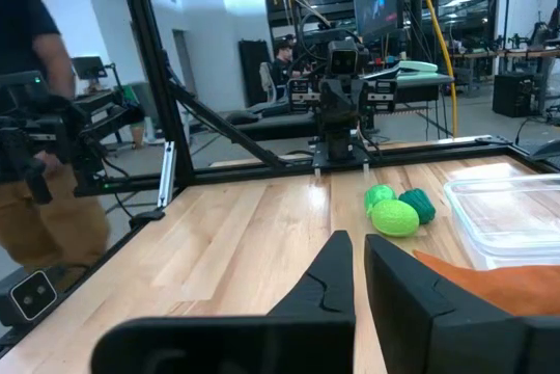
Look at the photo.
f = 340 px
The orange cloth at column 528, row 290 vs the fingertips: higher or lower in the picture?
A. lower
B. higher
A
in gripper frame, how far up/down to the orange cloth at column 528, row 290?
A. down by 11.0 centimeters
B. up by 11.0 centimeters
A
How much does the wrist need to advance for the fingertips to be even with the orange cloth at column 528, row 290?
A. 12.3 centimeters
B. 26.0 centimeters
A
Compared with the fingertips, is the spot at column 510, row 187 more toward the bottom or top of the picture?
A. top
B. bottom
A
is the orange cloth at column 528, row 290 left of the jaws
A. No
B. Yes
A
